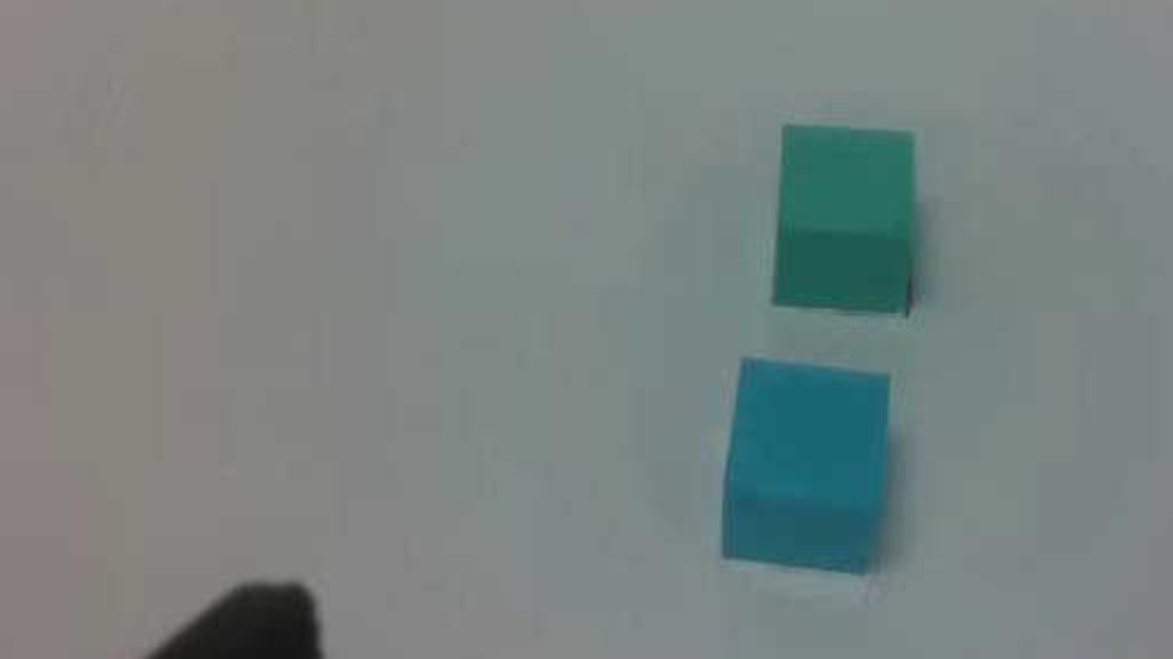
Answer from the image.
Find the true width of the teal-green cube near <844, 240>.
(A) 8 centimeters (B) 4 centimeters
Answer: B
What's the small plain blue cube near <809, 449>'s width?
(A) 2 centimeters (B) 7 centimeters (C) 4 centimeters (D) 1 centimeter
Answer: C
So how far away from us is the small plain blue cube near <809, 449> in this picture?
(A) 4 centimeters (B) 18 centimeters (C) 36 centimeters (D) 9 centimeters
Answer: C
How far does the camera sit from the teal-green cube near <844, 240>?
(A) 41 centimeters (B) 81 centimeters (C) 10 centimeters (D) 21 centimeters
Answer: A
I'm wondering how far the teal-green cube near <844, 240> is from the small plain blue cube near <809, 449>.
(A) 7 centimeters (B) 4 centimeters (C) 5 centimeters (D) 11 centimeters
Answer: A
